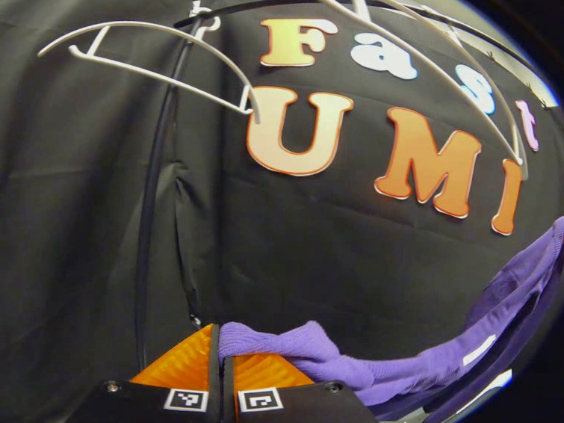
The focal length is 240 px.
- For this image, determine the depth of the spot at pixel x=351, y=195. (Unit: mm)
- roughly 677 mm
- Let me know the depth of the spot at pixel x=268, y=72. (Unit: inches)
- roughly 26.6 in
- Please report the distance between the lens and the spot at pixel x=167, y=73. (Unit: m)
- roughly 0.664 m
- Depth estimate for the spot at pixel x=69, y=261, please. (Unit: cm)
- roughly 38.5 cm
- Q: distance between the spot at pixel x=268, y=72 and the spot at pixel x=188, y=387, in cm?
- roughly 86.2 cm
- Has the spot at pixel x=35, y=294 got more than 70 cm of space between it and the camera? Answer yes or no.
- no
